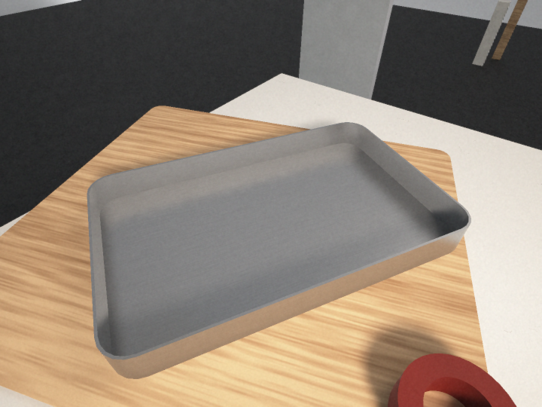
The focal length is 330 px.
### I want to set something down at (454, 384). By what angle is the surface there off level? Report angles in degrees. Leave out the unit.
90

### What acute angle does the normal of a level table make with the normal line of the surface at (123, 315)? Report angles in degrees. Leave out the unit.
0

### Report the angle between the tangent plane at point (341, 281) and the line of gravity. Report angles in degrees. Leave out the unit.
1

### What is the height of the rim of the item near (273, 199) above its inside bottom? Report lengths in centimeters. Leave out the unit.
2.3

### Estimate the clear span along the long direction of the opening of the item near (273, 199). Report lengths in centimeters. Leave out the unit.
24.5

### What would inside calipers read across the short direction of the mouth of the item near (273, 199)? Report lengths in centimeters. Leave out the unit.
15.1

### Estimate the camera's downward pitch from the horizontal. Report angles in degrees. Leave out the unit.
43

